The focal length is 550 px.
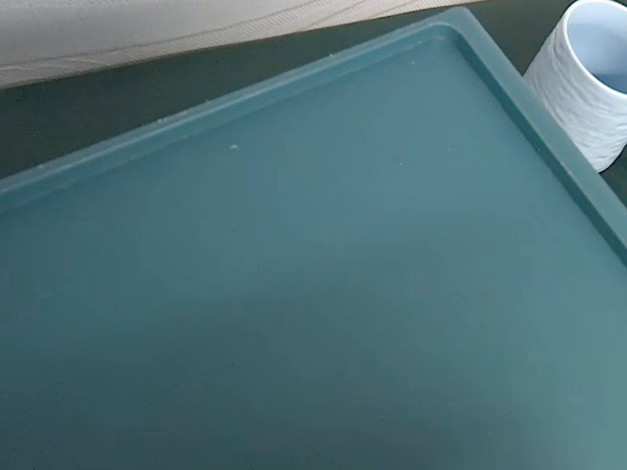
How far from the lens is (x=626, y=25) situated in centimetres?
38.8

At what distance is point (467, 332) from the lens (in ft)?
0.409

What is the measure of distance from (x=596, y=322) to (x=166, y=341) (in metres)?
0.100

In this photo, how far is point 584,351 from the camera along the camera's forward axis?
4.82 inches

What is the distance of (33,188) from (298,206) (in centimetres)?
5.2

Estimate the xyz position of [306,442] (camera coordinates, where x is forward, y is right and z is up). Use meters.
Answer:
(0.113, -0.001, -0.040)

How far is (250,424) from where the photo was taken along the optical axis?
0.377 ft

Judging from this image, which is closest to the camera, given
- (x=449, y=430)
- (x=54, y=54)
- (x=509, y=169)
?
(x=449, y=430)

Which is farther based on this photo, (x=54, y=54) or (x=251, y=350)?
(x=54, y=54)

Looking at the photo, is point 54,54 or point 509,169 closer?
point 509,169

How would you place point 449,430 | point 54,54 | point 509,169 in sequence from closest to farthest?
point 449,430 < point 509,169 < point 54,54

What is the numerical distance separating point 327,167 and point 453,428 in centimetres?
6.8

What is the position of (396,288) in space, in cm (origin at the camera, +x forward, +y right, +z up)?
(13.0, 2.0, -1.2)

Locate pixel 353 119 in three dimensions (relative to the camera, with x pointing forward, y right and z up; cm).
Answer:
(15.1, 1.2, 2.8)

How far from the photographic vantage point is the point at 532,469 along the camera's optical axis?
0.360ft

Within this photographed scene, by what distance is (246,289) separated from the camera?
0.422ft

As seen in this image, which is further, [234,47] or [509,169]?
[234,47]

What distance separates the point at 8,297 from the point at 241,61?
1.094ft

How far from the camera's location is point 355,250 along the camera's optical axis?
0.440 ft

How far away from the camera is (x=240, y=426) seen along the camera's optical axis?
115 mm

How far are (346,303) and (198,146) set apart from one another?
4.9 centimetres

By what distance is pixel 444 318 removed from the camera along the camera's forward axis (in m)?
0.127

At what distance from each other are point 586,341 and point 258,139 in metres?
0.094
